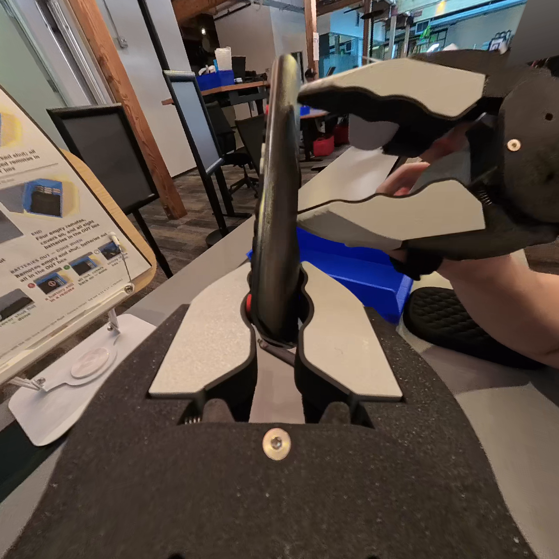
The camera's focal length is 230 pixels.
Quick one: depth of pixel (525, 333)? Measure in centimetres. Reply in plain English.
Depth: 23.8 cm.
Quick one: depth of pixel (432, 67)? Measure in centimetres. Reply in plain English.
Depth: 11.8 cm.
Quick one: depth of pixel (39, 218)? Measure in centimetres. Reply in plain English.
Depth: 31.3 cm.
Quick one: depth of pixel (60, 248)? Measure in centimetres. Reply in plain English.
Depth: 32.6 cm.
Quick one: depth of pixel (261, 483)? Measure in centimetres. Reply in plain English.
Depth: 4.4 cm.
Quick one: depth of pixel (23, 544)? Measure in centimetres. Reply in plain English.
Depth: 3.9 cm.
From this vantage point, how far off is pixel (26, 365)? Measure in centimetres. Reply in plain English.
It's 28.3 cm away.
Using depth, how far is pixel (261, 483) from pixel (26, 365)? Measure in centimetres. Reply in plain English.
Around 39.0 cm, point to point.
